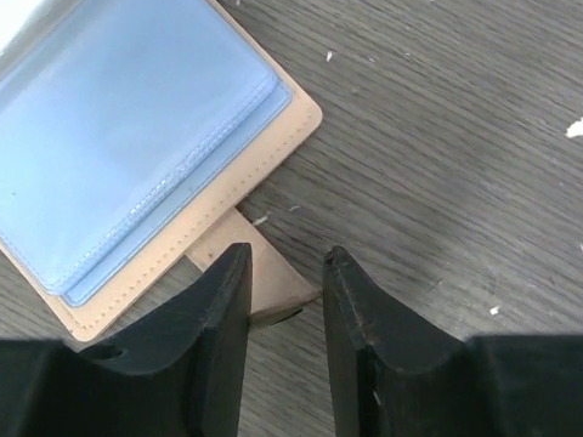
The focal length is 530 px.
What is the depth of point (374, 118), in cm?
16.6
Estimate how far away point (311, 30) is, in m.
0.17
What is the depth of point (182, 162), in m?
0.16
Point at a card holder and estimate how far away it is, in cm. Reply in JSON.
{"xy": [141, 94], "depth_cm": 16.4}
